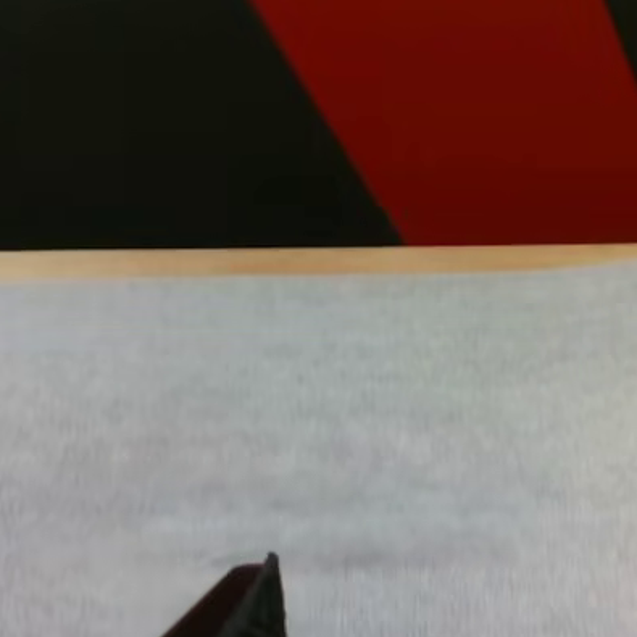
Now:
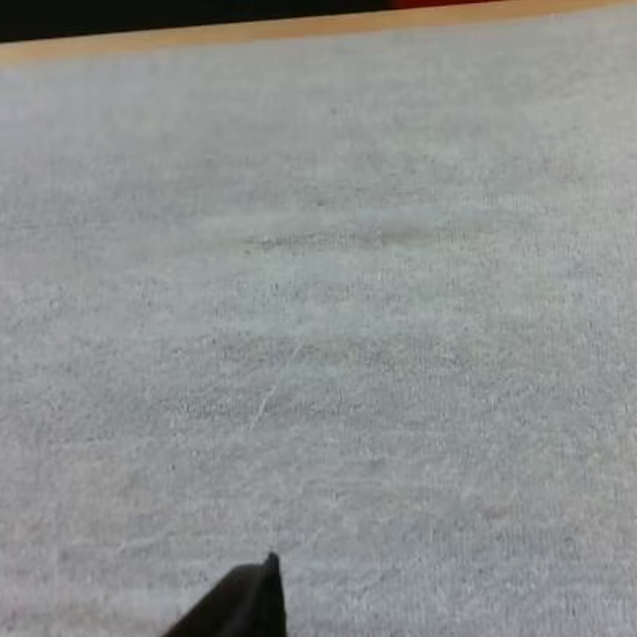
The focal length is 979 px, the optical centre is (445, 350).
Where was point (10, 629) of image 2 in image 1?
out of view
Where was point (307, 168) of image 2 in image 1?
[267, 456]
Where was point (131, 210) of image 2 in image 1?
[74, 500]
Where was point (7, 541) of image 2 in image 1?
out of view
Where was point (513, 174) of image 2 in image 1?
[487, 485]
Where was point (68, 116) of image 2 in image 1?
[14, 362]
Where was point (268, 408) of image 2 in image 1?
out of view
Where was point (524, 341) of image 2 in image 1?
out of view
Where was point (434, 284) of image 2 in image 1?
[399, 634]
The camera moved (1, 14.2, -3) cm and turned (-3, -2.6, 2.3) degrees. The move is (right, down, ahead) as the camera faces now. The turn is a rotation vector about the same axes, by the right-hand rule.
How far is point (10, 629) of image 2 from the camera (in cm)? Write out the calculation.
Same point in image 1: out of view, so can't triangulate
Depth by eye ≈ 38.4 cm
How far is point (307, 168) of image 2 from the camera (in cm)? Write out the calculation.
Same point in image 1: (267, 456)
Lens distortion: small
Corrected for the turn = (267, 456) rotated by (3, 2.6, -2.3) degrees = (317, 410)
Parallax in y = 410 - 168 = 242 px
Pixels from centre = 410 - 350 = 60 px
Depth = (focal length · move down - pixels from centre · move ahead) / parallax = (979 · 14.2 - 60 · (-3)) / 242 = (13901.8 - (-180)) / 242 = 14081.8 / 242 = 58.2 cm
